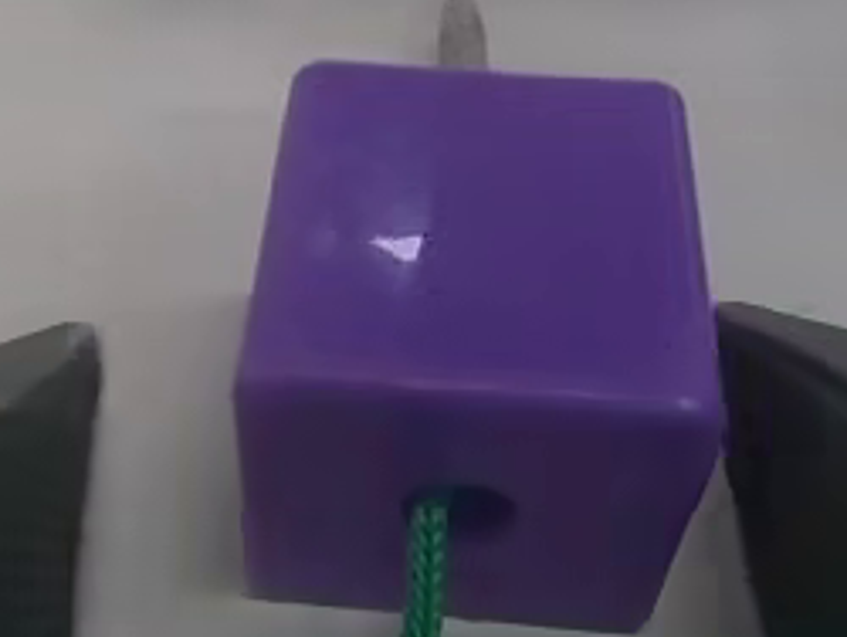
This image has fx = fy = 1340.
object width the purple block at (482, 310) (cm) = 2.7
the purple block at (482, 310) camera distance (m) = 0.080
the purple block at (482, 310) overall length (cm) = 3.8
